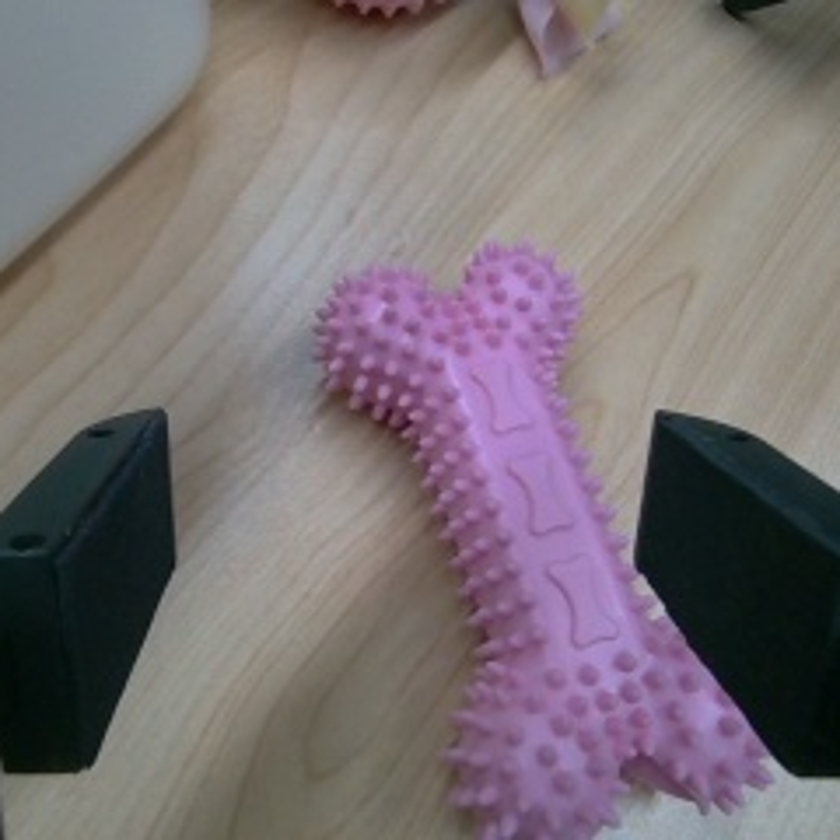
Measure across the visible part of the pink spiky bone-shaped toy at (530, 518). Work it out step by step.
Physical span ≈ 9.6 cm
Opposite edges: (461, 290), (615, 796)
Span in the image = √((615 - 461)² + (796 - 290)²) = 529 px
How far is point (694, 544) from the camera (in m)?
0.09
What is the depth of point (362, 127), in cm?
21.0
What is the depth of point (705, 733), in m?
0.12
